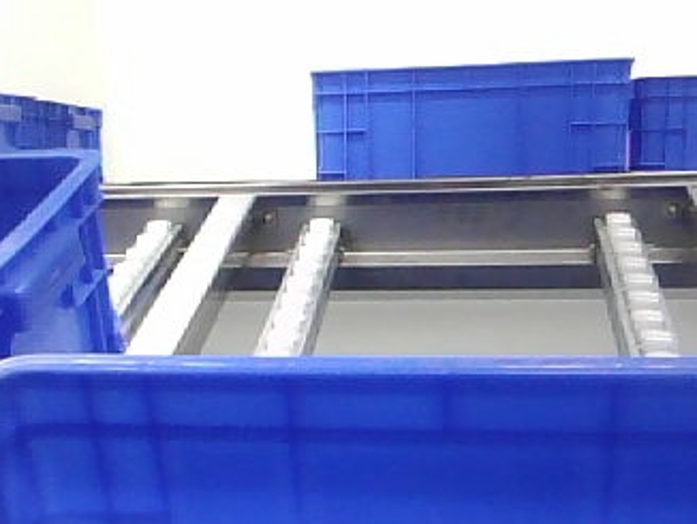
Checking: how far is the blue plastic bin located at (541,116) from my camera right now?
1431mm
